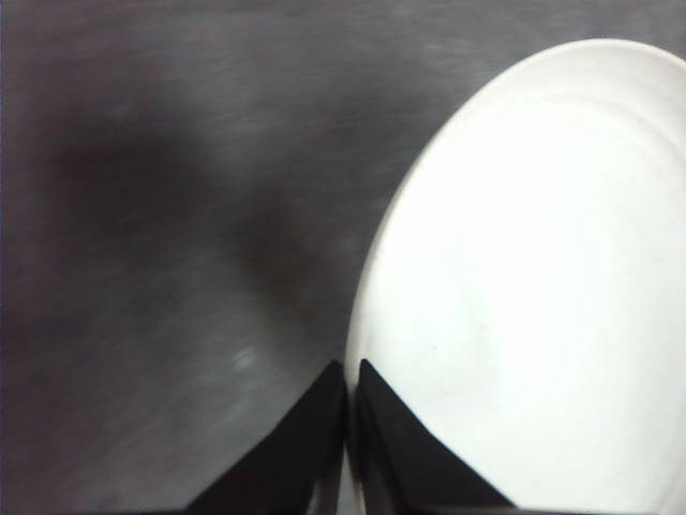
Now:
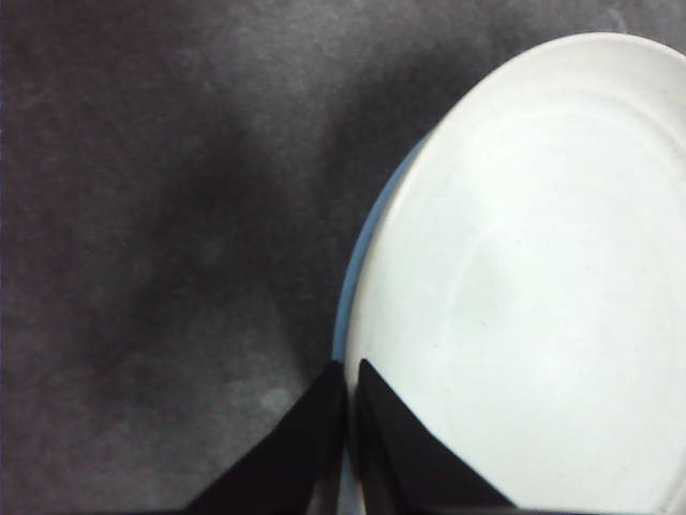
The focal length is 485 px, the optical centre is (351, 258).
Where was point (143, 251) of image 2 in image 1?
[380, 196]
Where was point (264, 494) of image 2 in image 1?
on the gripper
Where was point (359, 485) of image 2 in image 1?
on the gripper
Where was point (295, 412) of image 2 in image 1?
on the gripper
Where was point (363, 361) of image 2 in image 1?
on the gripper
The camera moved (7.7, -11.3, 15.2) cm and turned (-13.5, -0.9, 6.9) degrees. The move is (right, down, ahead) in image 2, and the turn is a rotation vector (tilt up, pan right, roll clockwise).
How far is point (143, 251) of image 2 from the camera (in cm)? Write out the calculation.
In image 1: (380, 196)
Lens distortion: small
Without the rotation = (380, 196) rotated by (13.5, 0.9, -6.9) degrees = (374, 70)
Shift in x = 374 − 143 = 231 px
Pixels from centre = 374 − 351 = 23 px
Depth = (focal length × move right − pixels from centre × move ahead) ÷ shift = (485 × 7.7 − 23 × 15.2) ÷ 231 = (3734.5 − 349.6) ÷ 231 = 3384.9 ÷ 231 = 14.7 cm
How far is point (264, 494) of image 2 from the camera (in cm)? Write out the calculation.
In image 1: it moves with the camera, so can't triangulate
Depth ≈ 7.0 cm
